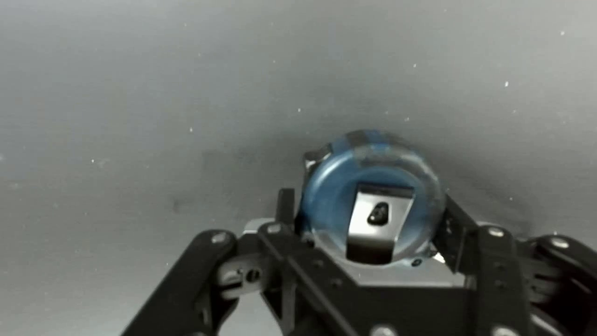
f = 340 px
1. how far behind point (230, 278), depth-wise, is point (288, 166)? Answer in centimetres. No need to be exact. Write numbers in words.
Nine centimetres
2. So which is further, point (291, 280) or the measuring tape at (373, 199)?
The measuring tape at (373, 199)
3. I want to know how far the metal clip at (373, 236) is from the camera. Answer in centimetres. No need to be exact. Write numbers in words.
Fifteen centimetres
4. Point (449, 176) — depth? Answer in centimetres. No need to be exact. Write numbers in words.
Twenty centimetres
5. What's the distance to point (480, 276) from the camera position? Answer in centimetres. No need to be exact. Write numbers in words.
Nine centimetres
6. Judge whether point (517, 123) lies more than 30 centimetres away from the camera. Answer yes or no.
No
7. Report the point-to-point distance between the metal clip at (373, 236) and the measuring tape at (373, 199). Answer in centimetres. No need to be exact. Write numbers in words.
Two centimetres
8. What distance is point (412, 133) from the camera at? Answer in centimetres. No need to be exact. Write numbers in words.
Nineteen centimetres
